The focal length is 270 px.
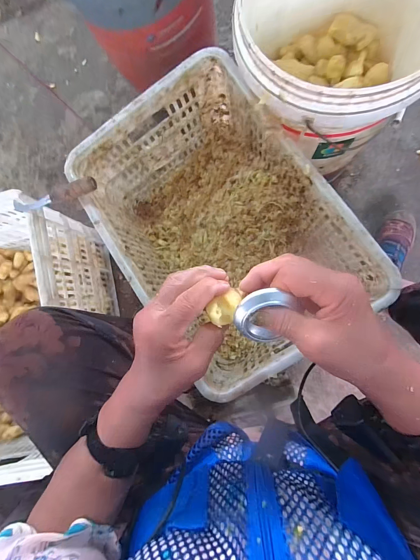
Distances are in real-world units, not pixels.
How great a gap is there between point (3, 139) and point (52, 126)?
0.171 metres

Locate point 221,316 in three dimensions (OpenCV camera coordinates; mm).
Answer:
(11, 35, 256)

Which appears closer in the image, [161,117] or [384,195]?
[161,117]

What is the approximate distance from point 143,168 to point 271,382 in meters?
0.613

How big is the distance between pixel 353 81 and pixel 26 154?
2.952 feet

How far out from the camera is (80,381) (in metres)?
0.331

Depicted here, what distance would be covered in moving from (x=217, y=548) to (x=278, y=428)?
0.200 m

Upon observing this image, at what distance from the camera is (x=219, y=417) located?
0.675 metres

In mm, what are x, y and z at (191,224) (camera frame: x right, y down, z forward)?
(-47, -138, 663)

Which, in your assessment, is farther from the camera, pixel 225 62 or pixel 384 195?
pixel 384 195

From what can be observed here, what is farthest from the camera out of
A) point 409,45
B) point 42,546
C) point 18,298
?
point 18,298

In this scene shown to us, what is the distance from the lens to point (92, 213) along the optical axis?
0.484 meters

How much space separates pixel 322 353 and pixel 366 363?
0.107 ft

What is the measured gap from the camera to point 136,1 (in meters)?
0.462

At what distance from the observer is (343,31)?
1.643 feet

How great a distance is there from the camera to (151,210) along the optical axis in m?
0.737

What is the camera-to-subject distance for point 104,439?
27.4 cm

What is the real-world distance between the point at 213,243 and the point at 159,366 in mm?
440

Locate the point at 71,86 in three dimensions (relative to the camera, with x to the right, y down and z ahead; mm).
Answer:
(-421, -588, 811)

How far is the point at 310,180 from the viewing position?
43.3cm

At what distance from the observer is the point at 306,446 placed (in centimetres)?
37.5

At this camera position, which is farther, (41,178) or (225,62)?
(41,178)

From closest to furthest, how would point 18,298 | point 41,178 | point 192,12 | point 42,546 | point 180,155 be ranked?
point 42,546 < point 192,12 < point 180,155 < point 18,298 < point 41,178
